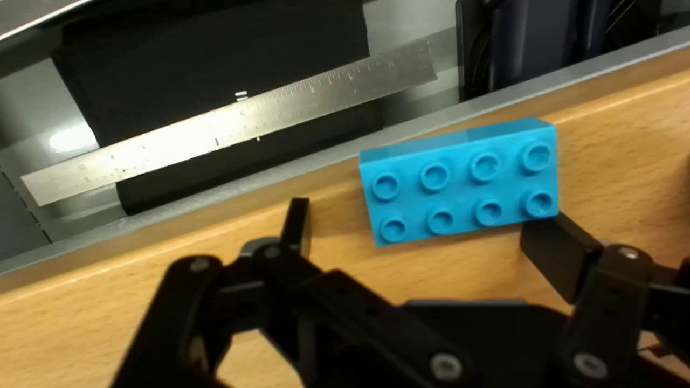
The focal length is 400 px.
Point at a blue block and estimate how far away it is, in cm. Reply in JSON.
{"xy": [463, 189], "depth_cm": 13.4}
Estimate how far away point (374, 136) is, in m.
0.212
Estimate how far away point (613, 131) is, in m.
0.145
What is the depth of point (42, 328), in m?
0.184
